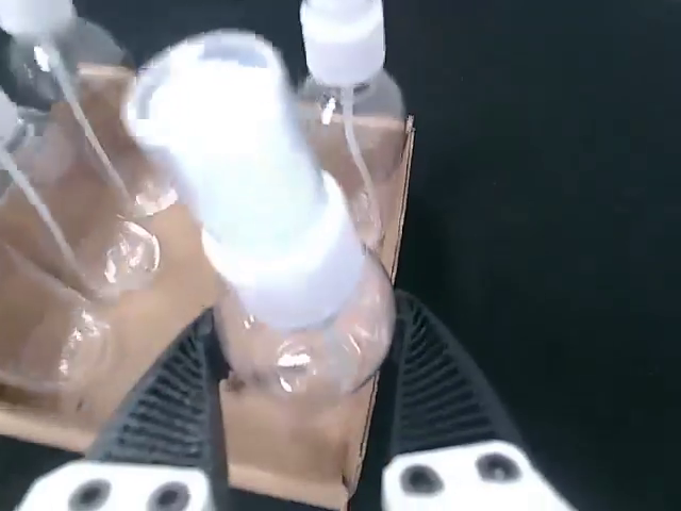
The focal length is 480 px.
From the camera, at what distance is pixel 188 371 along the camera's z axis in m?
0.10

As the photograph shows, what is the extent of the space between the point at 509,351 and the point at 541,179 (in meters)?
0.10

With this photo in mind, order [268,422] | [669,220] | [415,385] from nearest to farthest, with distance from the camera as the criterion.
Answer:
[415,385]
[268,422]
[669,220]

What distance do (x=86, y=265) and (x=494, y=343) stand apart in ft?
0.63

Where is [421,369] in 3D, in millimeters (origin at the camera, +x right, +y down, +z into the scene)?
(19, 25, 102)

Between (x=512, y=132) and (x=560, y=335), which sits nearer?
(x=560, y=335)

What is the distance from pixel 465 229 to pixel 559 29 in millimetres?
154

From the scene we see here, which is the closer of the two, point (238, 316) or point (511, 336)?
point (238, 316)

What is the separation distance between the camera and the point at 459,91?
0.28m

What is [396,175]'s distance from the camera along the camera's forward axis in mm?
194

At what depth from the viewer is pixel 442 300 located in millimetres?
226

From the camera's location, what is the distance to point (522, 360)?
0.21 m

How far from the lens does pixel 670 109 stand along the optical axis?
270mm

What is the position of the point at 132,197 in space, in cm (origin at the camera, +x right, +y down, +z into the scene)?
(-9.9, -2.6, 23.9)

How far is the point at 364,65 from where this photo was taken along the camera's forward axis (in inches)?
5.99

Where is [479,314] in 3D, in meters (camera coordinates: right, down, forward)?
(0.067, 0.030, 0.223)

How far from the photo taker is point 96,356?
0.709 feet

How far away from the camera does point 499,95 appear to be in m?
0.28

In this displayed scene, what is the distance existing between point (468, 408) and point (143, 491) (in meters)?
0.06

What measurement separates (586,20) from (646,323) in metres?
0.19

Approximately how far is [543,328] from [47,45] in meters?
0.22

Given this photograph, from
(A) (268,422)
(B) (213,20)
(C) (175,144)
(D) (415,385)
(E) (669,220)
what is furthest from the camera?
(B) (213,20)

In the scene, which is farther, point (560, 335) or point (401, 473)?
point (560, 335)
